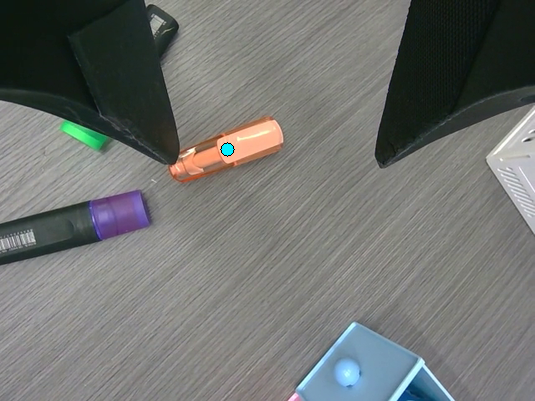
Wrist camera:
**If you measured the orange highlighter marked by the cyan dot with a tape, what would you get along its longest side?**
0.085 metres or so.

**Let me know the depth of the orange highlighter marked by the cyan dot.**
Maybe 0.231 metres.

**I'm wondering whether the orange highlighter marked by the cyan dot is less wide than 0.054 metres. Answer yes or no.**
yes

